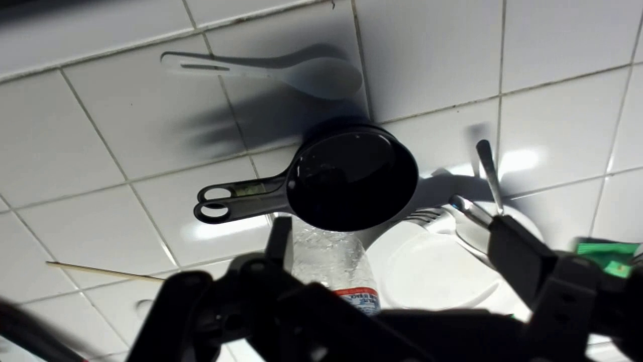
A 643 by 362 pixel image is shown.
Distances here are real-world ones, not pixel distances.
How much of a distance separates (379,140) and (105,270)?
310 mm

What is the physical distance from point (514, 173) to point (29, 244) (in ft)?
1.559

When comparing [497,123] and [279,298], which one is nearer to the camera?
[279,298]

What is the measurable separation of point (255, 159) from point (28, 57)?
0.589 feet

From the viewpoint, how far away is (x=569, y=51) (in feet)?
0.977

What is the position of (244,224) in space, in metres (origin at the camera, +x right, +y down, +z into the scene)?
(-0.079, 0.040, 0.367)

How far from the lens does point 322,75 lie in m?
0.286

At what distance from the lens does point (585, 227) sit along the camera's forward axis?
0.402 meters

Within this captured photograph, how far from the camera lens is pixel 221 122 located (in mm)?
307

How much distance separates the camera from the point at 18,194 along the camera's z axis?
328 mm

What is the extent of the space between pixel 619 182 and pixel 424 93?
0.235 metres

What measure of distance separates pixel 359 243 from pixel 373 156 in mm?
110

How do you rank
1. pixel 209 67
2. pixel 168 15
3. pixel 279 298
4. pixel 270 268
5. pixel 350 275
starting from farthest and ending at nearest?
pixel 350 275 > pixel 209 67 > pixel 168 15 > pixel 270 268 > pixel 279 298

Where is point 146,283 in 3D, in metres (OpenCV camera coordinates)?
(-0.191, 0.107, 0.397)

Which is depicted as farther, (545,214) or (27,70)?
(545,214)

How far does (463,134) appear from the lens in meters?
0.332

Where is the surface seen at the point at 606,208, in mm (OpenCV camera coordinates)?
(298, 26, 390)

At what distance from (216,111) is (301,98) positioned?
2.76 inches

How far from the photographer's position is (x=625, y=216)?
397mm

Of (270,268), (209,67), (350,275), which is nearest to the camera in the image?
(270,268)

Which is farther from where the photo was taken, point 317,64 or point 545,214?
point 545,214

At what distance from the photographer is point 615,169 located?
1.190ft

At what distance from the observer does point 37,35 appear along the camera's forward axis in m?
0.260
